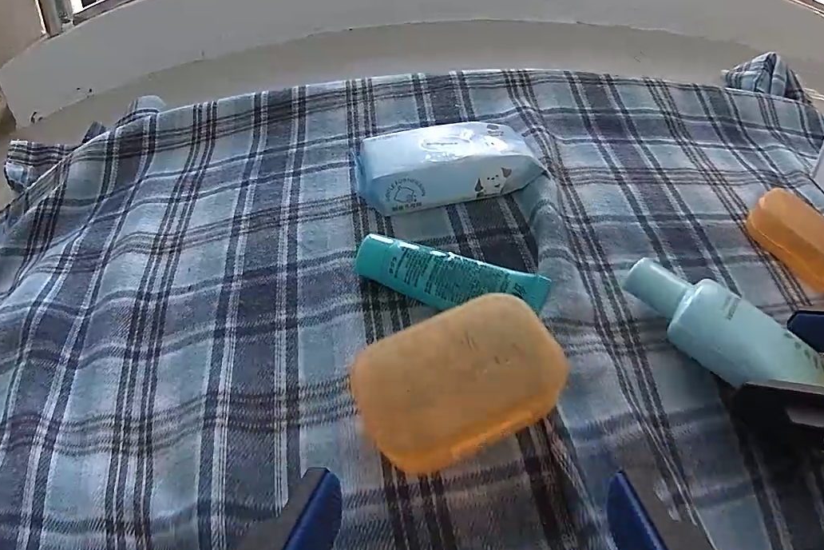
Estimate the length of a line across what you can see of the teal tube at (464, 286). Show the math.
Actual size ≈ 7.1 cm
Edge pixels: (355, 258), (543, 307)
Apparent size = sqrt((543 - 355)^2 + (307 - 258)^2) = 194 px
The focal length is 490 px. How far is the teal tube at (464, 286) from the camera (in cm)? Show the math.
Depth = focal length * actual size / apparent size = 490 * 7.1 / 194 = 17.9 cm
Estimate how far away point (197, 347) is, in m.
0.164
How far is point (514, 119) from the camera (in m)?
0.265
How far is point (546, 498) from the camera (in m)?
0.138
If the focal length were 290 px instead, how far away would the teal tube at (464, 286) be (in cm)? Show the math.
Depth = focal length * actual size / apparent size = 290 * 7.1 / 194 = 10.6 cm
